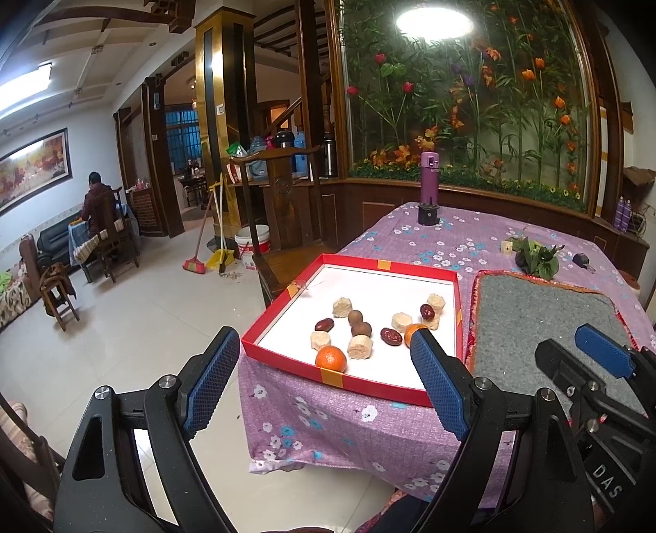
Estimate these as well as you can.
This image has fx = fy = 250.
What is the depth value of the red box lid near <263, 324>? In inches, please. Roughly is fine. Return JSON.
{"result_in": 13}
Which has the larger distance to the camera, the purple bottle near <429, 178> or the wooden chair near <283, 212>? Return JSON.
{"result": "wooden chair"}
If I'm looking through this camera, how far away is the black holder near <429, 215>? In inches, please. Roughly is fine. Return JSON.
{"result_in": 28}
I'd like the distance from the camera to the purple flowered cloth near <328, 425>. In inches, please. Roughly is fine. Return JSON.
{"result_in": 11}
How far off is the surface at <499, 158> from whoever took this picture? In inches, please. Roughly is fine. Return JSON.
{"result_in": 47}
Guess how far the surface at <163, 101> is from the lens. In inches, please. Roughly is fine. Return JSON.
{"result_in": 99}
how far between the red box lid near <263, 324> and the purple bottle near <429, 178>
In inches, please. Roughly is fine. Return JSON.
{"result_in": 28}
